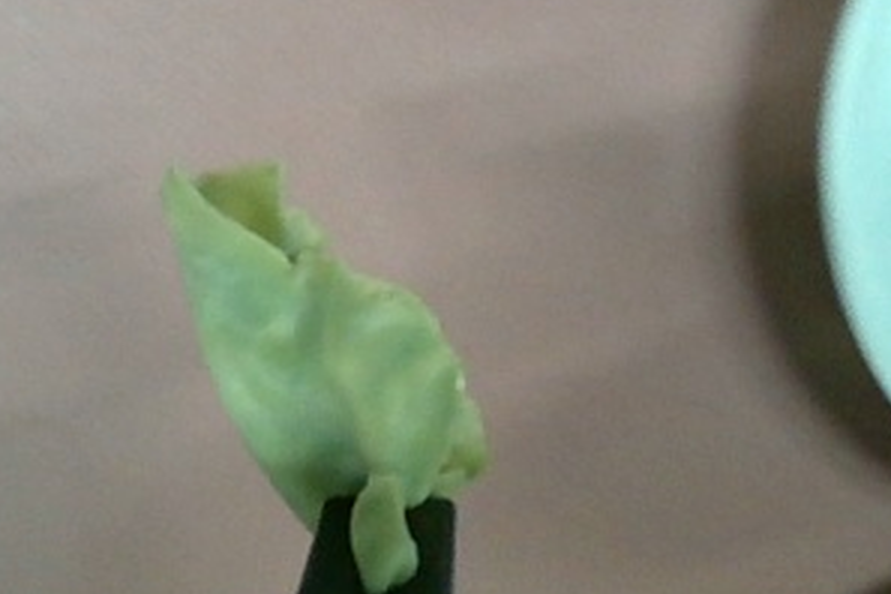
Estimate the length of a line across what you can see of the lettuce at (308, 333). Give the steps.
Physical size ≈ 5.1 cm
Endpoints: (203, 175), (421, 502)
Size in the image = √((421 - 203)² + (502 - 175)²) = 393 px
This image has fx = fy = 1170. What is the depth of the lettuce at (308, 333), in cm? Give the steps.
Distance = focal length × physical size / size in the image = 1170 × 5.1 / 393 = 15.2 cm
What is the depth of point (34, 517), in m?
0.266
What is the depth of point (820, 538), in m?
0.288
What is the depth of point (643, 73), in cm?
26.4
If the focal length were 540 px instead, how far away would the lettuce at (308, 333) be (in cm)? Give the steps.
Distance = focal length × physical size / size in the image = 540 × 5.1 / 393 = 7.0 cm
